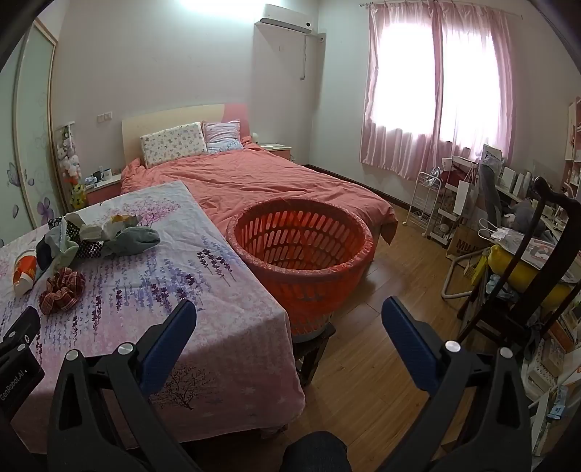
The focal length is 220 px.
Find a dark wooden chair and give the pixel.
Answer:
(537, 276)

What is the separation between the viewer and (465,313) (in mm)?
839

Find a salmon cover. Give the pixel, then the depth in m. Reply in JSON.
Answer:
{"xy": [276, 182], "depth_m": 1.328}

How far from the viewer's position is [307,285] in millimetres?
298

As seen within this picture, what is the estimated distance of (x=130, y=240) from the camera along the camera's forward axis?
0.892 ft

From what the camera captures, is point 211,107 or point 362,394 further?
point 211,107

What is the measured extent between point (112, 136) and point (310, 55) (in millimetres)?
2675

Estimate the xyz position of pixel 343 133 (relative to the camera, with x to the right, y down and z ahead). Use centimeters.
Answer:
(67.0, -133.6, 259.4)

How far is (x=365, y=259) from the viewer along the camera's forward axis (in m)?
0.328

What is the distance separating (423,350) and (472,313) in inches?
47.10

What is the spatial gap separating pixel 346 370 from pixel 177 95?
2617mm

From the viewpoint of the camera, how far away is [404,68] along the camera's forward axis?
1589 millimetres

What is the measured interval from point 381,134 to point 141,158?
2.501 metres

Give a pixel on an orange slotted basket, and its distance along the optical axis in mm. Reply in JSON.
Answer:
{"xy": [301, 251], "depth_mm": 555}

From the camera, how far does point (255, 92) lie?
223.0 centimetres

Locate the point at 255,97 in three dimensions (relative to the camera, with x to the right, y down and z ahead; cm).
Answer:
(-42.7, -166.5, 226.7)

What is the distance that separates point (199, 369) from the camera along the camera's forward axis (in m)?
0.177

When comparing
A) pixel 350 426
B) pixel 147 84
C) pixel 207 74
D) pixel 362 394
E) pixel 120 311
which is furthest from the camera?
pixel 207 74

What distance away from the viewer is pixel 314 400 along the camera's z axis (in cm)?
67.3

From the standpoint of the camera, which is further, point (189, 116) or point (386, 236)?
point (189, 116)
